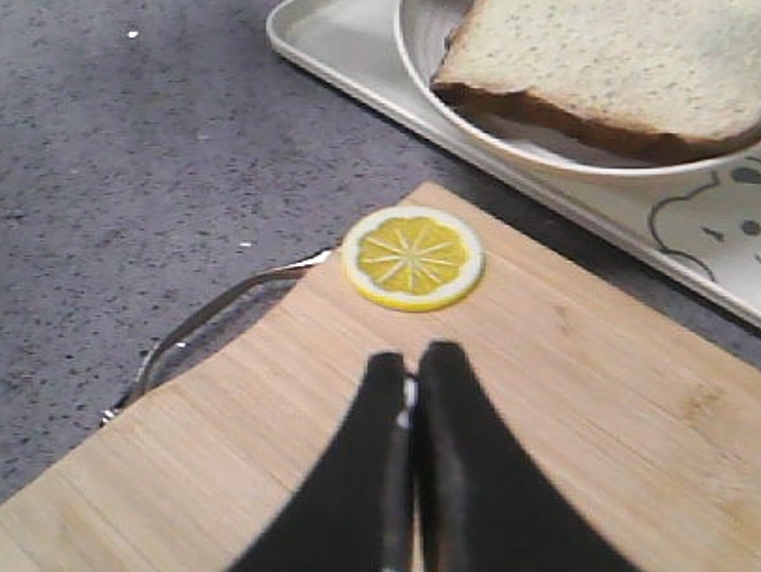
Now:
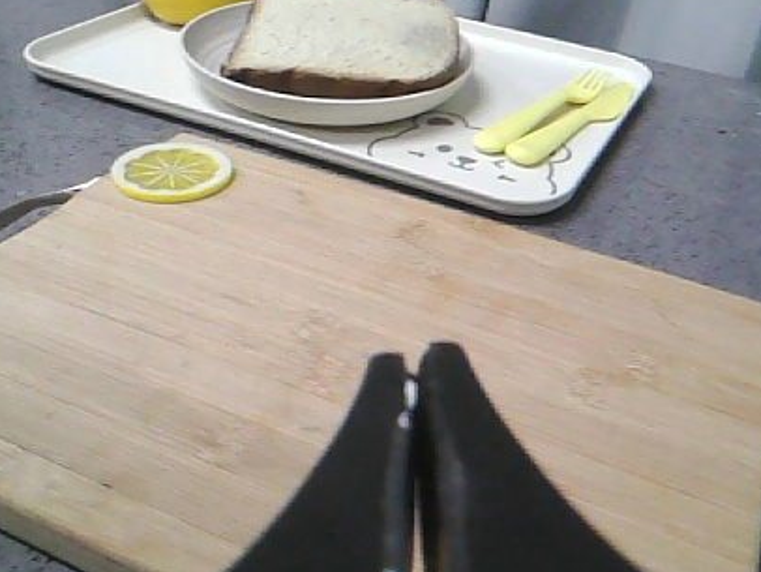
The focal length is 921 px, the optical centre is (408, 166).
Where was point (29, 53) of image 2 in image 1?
[272, 25]
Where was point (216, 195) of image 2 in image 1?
[460, 304]
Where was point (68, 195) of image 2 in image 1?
[293, 279]
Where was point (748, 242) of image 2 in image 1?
out of view
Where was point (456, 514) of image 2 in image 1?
on the gripper
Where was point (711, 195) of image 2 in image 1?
out of view
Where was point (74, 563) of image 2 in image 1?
out of view
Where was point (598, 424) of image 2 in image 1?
out of view
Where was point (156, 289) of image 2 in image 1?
hidden
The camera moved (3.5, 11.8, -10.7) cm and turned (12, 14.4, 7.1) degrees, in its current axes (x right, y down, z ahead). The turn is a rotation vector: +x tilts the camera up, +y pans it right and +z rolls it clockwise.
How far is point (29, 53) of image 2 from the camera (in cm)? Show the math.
Same point in image 1: (272, 25)
Lens distortion: small
Without the rotation = (272, 25) rotated by (-12, -14.4, -7.1) degrees = (17, 251)
Shift in y = 251 - 53 = 198 px
Pixels from centre = 251 - 166 = 85 px
Depth = (focal length * move down - pixels from centre * move ahead) / shift = (921 * 11.8 - 85 * (-10.7)) / 198 = (10867.8 - (-909.5)) / 198 = 11777.3 / 198 = 59.5 cm
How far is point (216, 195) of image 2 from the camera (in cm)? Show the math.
Same point in image 1: (460, 304)
Lens distortion: small
Without the rotation = (460, 304) rotated by (-12, -14.4, -7.1) degrees = (253, 522)
Shift in y = 522 - 195 = 327 px
Pixels from centre = 522 - 166 = 356 px
Depth = (focal length * move down - pixels from centre * move ahead) / shift = (921 * 11.8 - 356 * (-10.7)) / 327 = (10867.8 - (-3809.2)) / 327 = 14677 / 327 = 44.9 cm
